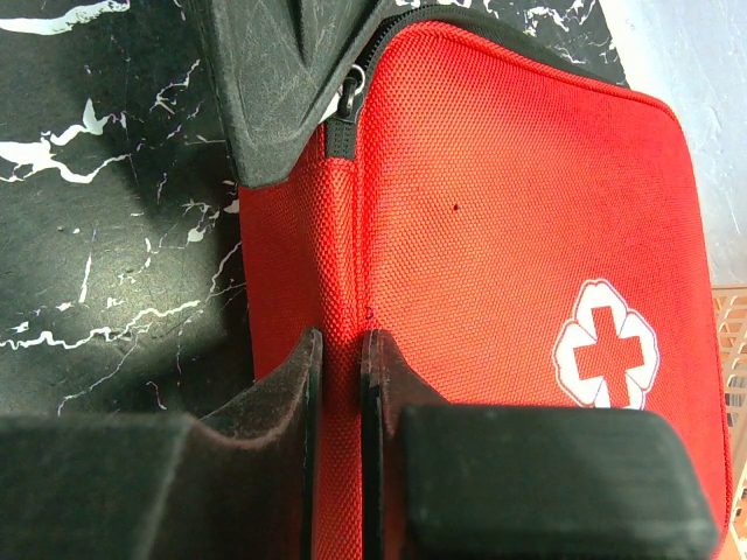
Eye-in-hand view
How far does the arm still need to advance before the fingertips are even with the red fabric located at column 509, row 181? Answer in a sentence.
Moving straight along its axis, the tool tip reaches the level of the red fabric located at column 509, row 181 after 5.9 centimetres.
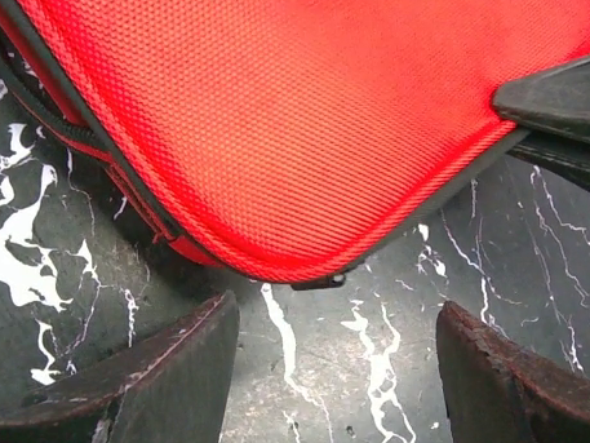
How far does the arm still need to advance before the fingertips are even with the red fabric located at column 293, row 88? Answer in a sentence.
Moving straight along its axis, the tool tip reaches the level of the red fabric located at column 293, row 88 after 5.0 centimetres.
